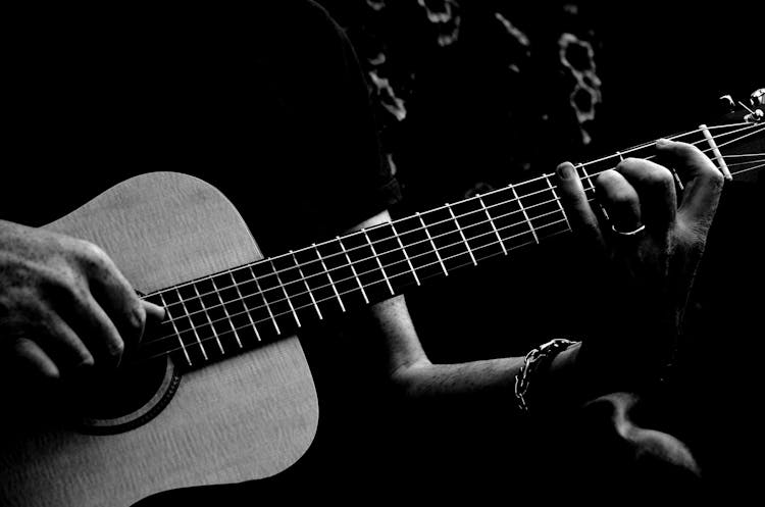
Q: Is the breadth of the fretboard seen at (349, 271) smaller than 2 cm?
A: no
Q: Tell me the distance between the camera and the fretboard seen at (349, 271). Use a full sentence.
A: The range from the camera to the fretboard seen at (349, 271) is 67.6 cm.
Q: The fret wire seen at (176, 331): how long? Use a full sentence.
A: The physical length of the fret wire seen at (176, 331) comes to roughly 5.6 cm.
